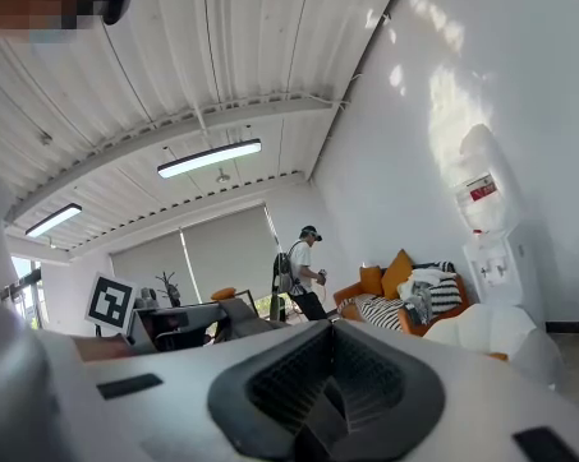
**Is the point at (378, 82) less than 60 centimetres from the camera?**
No.

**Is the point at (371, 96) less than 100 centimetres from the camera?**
No.

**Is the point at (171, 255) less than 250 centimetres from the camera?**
No.

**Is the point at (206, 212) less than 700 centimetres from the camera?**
Yes.

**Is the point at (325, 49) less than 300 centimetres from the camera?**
Yes.

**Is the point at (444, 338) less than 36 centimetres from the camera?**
No.

